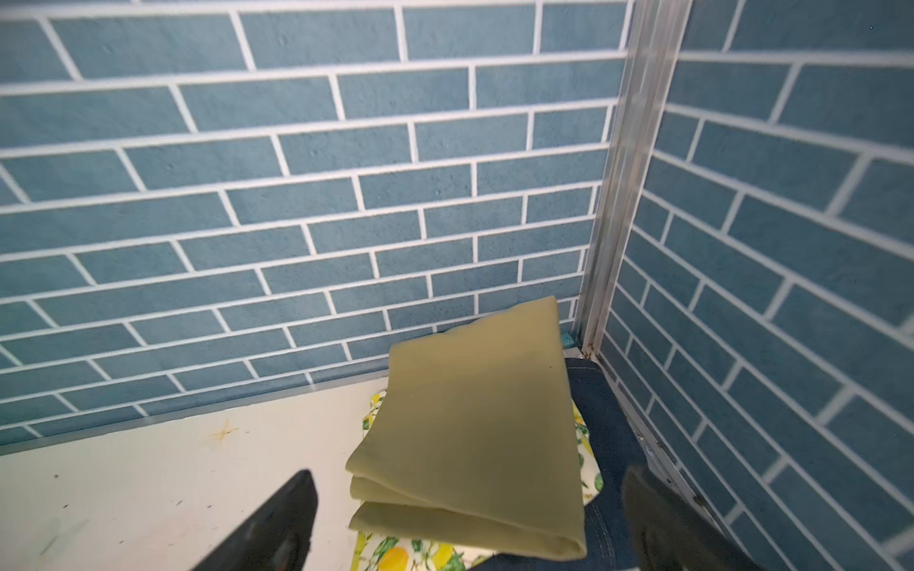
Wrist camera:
tool tip to the cloth located at [464, 470] along axis (centimeters): 11
